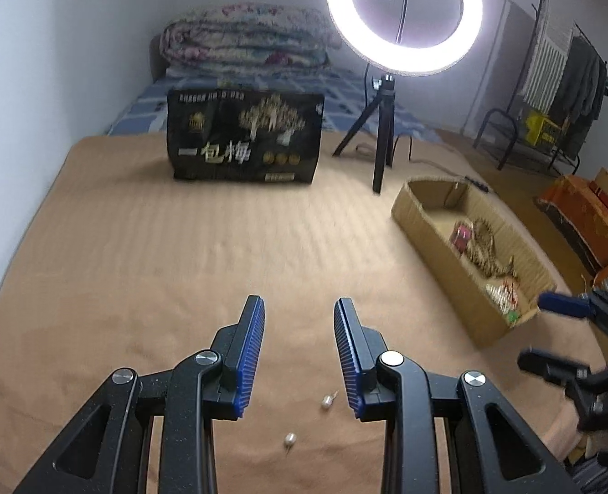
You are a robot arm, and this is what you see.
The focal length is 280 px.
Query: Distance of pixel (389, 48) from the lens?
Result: About 13.3 inches.
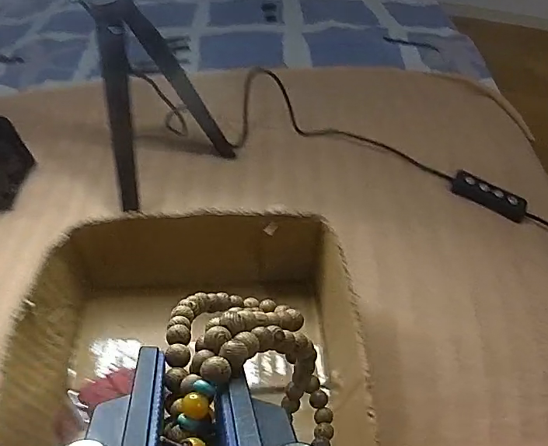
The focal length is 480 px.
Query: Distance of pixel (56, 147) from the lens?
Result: About 17.2 inches.
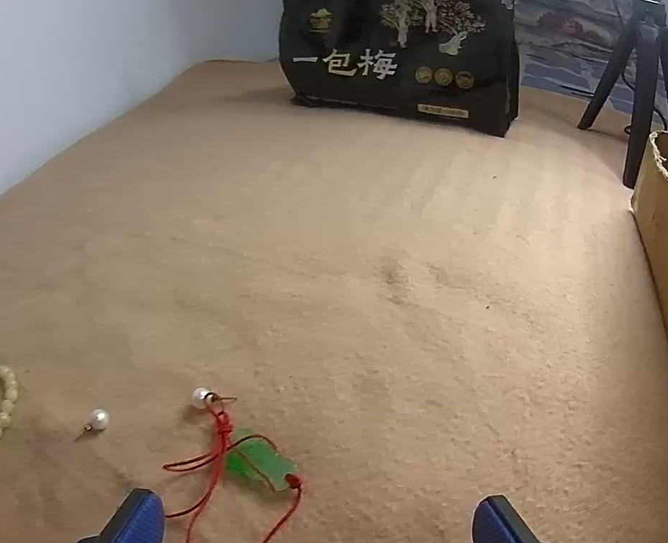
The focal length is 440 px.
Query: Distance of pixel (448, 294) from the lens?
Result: About 7.8 inches.
